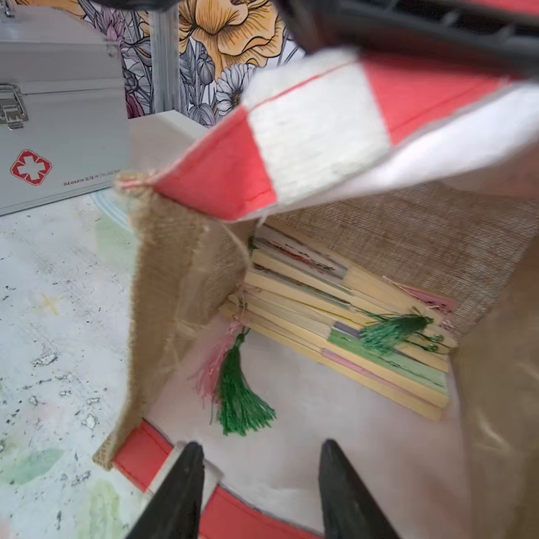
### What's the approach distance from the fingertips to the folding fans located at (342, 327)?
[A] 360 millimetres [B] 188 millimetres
B

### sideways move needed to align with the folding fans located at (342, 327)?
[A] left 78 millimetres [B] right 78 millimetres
B

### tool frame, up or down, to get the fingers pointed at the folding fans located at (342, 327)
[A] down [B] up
A

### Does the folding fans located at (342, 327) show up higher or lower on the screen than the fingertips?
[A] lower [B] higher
B

